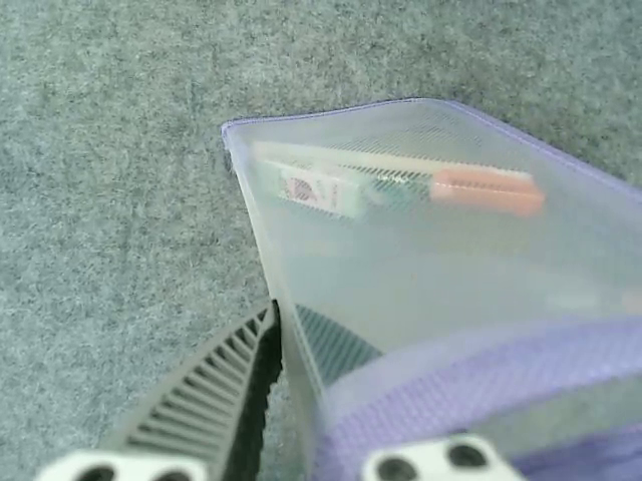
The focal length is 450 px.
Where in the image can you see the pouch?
(421, 291)

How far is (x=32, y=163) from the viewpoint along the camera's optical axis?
237 millimetres

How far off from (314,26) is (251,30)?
0.035m

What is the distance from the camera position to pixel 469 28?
26.3 cm

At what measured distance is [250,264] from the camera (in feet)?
0.818

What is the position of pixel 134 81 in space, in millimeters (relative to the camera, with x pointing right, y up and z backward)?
(-98, 85, -242)

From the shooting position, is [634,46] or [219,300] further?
[634,46]

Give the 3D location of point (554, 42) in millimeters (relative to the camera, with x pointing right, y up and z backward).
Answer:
(139, 117, -269)

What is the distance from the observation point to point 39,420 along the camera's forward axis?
23.7 centimetres

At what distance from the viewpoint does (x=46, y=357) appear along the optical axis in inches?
9.35

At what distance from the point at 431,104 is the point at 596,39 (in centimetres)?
11.0

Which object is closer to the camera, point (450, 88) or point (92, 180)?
point (92, 180)

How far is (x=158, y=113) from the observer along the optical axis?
0.244 meters

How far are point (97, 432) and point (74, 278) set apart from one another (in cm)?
8.2

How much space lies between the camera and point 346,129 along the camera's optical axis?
24.2 cm

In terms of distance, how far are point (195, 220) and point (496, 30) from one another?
0.671 ft

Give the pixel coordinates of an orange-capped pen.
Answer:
(487, 190)

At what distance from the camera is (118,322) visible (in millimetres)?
241
